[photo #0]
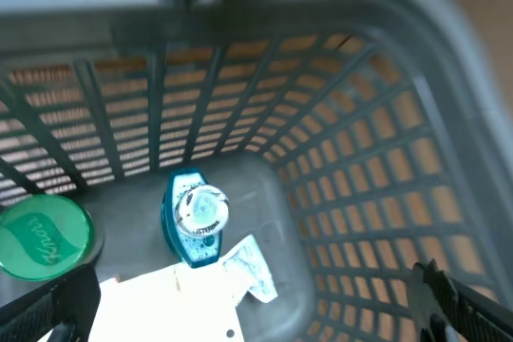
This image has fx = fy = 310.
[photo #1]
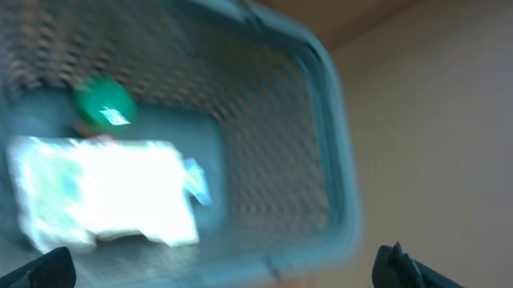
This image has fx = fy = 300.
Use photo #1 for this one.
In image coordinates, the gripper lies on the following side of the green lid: right.
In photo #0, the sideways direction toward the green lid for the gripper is left.
